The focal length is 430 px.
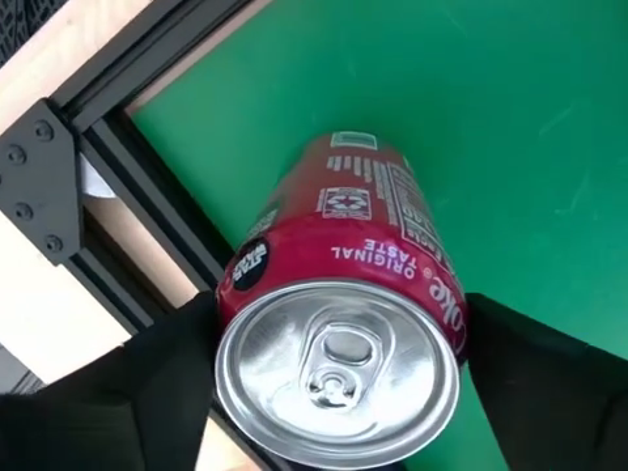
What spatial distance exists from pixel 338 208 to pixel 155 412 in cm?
5.5

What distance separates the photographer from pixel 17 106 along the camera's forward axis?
172 millimetres

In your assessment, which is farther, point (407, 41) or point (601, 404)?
point (407, 41)

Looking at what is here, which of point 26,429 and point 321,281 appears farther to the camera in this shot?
point 321,281

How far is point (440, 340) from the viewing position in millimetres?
87

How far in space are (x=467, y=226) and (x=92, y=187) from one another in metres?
0.163

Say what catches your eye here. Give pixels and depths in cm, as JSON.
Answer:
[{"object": "red cola can", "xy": [340, 326], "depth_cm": 8.7}]

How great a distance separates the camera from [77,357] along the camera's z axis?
0.735 ft

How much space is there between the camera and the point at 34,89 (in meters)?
0.167

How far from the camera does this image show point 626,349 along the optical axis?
0.202 meters

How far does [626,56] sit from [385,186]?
0.367 ft

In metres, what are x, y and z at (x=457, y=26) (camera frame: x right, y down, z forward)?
(0.052, -0.076, 0.156)

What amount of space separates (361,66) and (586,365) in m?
0.132

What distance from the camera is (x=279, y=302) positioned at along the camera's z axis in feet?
0.278

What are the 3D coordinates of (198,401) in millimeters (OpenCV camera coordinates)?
(-24, 35, 87)

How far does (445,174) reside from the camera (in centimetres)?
17.7

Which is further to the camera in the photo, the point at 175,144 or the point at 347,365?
the point at 175,144

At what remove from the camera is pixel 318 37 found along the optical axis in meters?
0.162
